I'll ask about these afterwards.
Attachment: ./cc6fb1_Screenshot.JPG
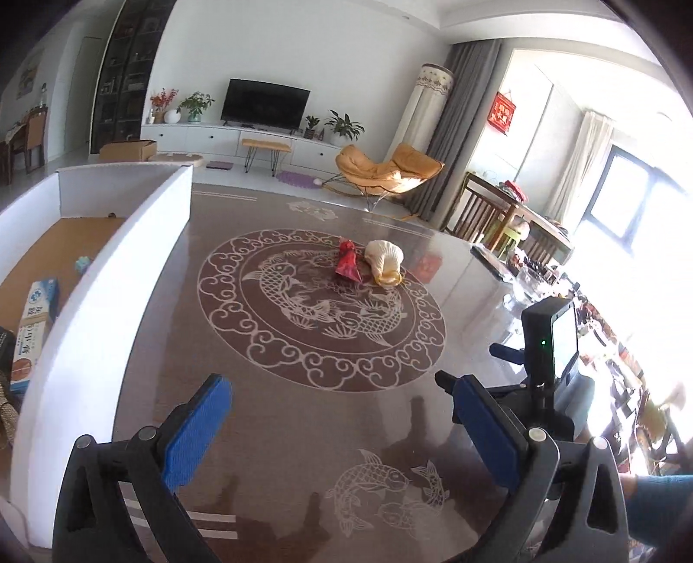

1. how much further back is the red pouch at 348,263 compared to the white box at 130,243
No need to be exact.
22 cm
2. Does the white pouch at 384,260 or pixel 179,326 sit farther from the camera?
the white pouch at 384,260
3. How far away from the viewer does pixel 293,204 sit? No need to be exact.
60 cm
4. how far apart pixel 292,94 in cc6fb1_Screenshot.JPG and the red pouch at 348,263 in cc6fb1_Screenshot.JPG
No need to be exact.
274 cm
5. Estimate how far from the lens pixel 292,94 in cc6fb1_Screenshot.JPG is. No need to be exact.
213 cm
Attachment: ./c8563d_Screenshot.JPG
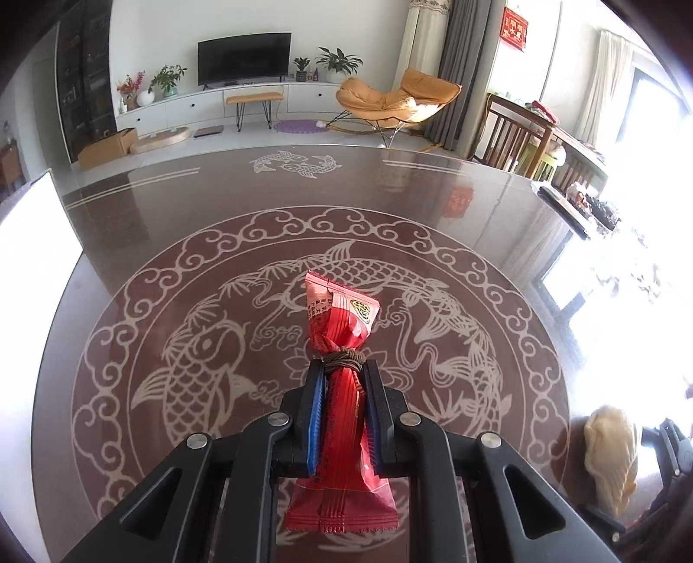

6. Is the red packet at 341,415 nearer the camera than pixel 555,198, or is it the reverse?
the red packet at 341,415
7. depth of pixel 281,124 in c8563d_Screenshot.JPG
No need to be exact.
191 cm
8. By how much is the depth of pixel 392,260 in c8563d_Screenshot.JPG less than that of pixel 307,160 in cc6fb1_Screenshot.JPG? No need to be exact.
227 cm
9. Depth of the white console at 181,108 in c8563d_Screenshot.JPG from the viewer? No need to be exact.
166 cm
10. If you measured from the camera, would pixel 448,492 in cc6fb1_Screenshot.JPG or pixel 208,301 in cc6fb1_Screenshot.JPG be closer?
pixel 448,492 in cc6fb1_Screenshot.JPG
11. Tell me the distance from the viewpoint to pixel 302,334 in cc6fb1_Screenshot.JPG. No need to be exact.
30 cm
